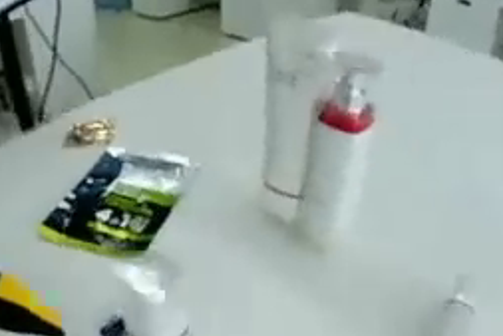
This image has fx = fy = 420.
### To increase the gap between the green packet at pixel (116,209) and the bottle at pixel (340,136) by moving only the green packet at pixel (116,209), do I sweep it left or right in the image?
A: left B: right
A

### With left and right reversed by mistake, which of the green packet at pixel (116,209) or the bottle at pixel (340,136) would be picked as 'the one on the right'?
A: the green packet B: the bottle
A

